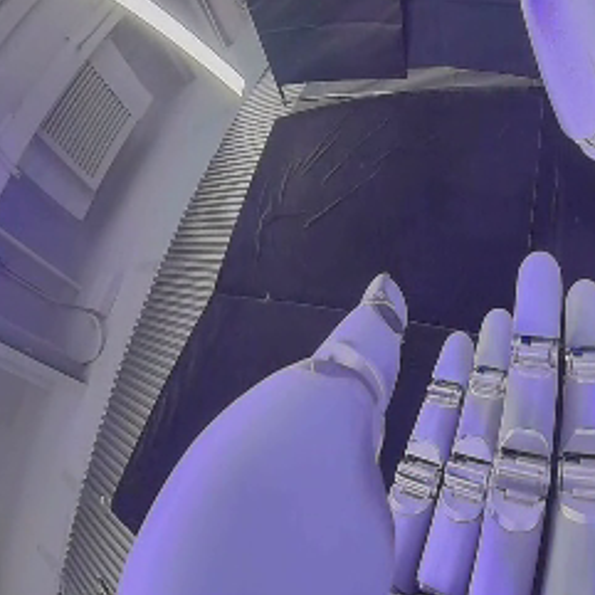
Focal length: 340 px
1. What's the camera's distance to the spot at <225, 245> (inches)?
57.5 in
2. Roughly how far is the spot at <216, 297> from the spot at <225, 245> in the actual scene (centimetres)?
24.9 cm
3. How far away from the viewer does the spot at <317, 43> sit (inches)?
51.7 in
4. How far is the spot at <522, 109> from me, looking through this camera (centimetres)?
88.8 cm
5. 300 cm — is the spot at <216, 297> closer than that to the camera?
yes
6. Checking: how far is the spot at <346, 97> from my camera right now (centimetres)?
138.7 cm
